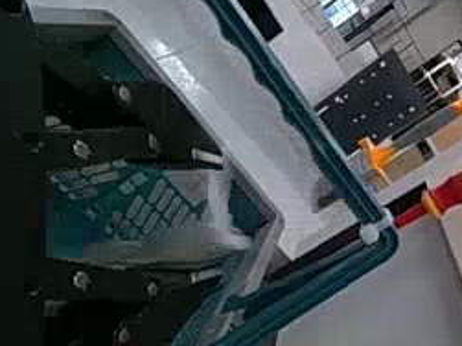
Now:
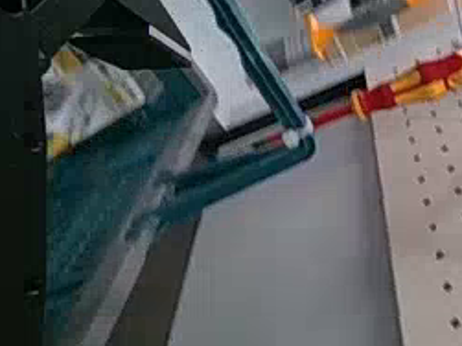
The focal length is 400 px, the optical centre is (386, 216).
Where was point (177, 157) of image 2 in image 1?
[245, 284]
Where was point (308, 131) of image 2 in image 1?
[388, 222]
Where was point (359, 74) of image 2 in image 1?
[420, 184]
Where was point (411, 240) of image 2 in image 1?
out of view
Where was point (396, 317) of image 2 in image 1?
out of view
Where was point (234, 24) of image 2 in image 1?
[303, 120]
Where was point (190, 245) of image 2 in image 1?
out of view
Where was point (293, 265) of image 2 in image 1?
out of view
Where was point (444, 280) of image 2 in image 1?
out of view
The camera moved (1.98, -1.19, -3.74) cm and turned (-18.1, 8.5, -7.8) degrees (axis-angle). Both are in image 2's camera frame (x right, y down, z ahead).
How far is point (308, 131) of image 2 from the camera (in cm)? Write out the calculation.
In image 1: (388, 222)
Lens distortion: small
Corrected for the turn = (388, 222) rotated by (18.1, -8.5, 7.8) degrees = (335, 87)
Shift in y = 87 - 131 = -44 px
Pixels from centre = 87 - 216 = -129 px
Depth = (focal length · move down - pixels from centre · move ahead) / shift = (400 · (-1.19) - (-129) · (-3.74)) / (-44) = (-476 - 482.46) / (-44) = -958.46 / (-44) = 21.8 cm
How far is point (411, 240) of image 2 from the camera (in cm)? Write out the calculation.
In image 1: out of view, so can't triangulate
Depth ≈ 33.2 cm
